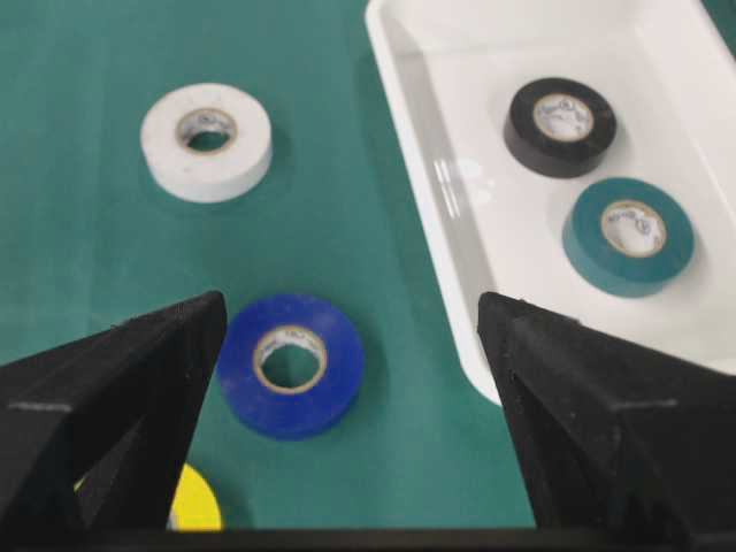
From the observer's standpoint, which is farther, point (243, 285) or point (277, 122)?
point (277, 122)

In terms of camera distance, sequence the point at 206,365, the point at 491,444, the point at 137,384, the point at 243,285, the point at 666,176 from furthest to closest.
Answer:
the point at 666,176
the point at 243,285
the point at 491,444
the point at 206,365
the point at 137,384

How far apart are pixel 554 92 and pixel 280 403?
0.261 m

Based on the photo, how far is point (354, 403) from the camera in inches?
15.22

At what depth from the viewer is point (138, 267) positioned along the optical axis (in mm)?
417

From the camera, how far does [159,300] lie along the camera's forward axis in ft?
1.340

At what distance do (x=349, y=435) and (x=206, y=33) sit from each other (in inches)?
11.53

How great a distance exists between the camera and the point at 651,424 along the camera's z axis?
0.084 m

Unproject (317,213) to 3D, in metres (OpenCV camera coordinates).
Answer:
(-0.027, -0.043, 0.441)

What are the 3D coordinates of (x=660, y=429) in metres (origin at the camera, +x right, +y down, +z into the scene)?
(0.033, 0.016, 0.083)

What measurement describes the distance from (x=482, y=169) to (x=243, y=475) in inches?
9.12

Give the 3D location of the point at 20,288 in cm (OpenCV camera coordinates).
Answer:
(-18.8, 0.1, 40.7)

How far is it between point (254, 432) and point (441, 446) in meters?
0.095

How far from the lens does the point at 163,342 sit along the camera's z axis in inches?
4.69

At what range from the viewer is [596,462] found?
0.318ft

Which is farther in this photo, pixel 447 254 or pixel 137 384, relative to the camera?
pixel 447 254

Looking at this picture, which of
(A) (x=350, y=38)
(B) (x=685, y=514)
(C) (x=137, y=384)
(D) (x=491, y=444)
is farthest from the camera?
(A) (x=350, y=38)

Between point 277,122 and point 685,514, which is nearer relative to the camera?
point 685,514

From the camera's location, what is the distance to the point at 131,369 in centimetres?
10.6

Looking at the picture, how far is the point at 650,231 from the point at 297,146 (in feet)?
0.710

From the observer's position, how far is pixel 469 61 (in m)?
0.503

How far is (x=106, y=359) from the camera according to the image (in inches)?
4.22

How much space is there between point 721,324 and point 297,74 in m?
0.303
